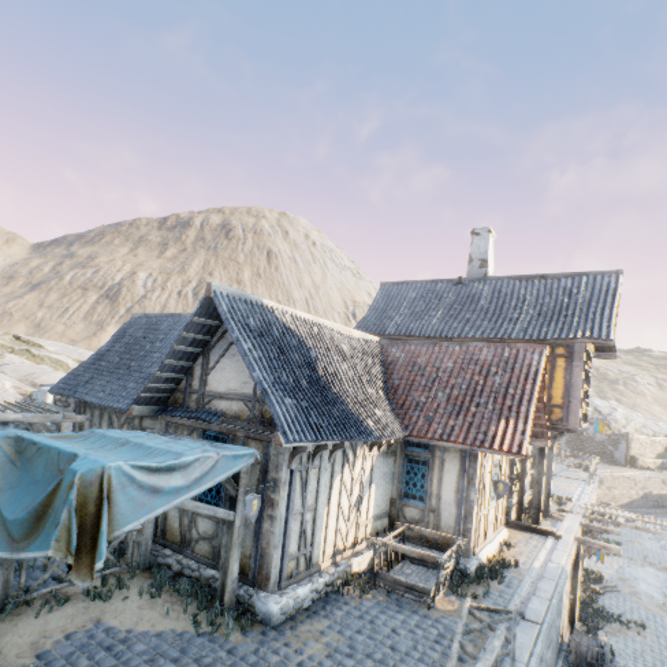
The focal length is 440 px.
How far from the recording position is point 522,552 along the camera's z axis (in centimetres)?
1311

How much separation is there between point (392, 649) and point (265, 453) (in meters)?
4.20

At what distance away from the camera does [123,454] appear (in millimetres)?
7255

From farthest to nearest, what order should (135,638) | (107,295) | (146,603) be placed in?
1. (107,295)
2. (146,603)
3. (135,638)

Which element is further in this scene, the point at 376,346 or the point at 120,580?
the point at 376,346

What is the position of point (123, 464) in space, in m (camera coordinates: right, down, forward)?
(-2.99, 1.88, 6.13)

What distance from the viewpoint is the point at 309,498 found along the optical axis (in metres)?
9.12

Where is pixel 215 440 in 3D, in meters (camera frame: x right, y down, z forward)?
(-2.62, 2.40, 9.55)

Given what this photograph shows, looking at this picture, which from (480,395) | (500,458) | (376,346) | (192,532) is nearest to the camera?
(192,532)

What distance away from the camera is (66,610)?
7.58 metres

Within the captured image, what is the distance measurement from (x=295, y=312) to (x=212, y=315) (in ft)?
8.30

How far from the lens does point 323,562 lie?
9.54m

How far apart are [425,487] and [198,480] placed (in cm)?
699

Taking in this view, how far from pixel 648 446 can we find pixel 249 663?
47.8 meters

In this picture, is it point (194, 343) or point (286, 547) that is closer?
point (286, 547)

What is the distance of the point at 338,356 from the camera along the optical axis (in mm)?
12366

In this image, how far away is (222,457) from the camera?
7.71 meters

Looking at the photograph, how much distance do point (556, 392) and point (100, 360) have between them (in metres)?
15.7

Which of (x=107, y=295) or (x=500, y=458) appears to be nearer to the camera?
(x=500, y=458)

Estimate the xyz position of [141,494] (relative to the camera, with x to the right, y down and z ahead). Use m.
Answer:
(-2.86, 2.41, 6.36)

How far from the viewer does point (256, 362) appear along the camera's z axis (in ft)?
29.0

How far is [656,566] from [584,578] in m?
6.81

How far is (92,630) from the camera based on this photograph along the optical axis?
705cm
